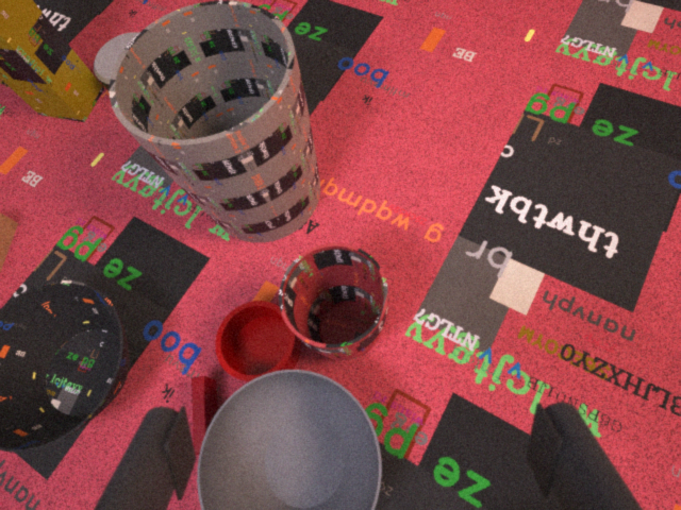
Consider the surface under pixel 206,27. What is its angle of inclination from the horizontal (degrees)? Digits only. 89
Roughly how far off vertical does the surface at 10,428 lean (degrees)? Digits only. 25
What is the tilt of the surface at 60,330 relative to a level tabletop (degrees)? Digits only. 62
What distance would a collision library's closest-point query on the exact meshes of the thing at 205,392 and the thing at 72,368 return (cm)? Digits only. 6
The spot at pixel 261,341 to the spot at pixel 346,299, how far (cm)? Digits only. 9
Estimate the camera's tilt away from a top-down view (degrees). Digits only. 24
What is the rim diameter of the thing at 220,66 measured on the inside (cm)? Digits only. 13
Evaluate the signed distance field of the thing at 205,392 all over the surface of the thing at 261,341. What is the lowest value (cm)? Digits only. 2
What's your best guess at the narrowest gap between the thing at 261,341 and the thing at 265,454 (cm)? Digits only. 1
